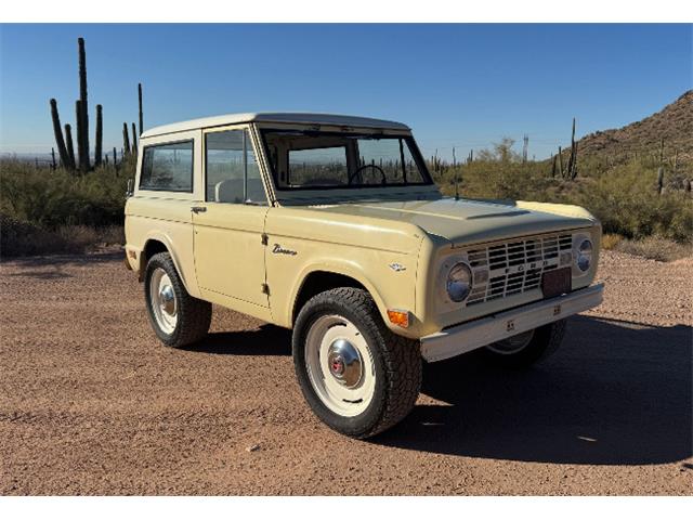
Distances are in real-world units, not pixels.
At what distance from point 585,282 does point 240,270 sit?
8.14 ft

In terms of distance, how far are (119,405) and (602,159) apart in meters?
39.9

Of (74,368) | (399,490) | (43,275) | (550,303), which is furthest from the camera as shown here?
(43,275)

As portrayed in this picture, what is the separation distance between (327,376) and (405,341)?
0.72 m

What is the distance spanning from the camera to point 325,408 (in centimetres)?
364

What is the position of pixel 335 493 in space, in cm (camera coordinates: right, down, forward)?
(-6, 119, 290)

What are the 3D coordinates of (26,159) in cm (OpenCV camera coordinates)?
(-876, -274, 1557)

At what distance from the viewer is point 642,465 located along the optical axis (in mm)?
3162

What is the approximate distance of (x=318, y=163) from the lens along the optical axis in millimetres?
4711

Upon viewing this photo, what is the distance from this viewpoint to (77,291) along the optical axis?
7230 millimetres

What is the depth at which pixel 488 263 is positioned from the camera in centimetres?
329

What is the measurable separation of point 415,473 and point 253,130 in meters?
2.61

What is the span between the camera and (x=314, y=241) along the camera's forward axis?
3.54 m

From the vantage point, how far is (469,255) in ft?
10.4

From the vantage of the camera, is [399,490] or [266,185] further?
[266,185]

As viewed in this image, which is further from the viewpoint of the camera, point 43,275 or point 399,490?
point 43,275

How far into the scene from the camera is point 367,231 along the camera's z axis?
322 centimetres

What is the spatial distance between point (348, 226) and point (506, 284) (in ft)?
3.35

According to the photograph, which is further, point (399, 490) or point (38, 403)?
point (38, 403)

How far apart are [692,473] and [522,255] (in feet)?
4.88

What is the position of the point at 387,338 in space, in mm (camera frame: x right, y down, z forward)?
(228, 441, 3193)

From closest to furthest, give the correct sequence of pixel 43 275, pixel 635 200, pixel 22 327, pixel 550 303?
pixel 550 303, pixel 22 327, pixel 43 275, pixel 635 200

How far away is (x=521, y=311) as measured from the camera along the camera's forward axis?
3.41 m
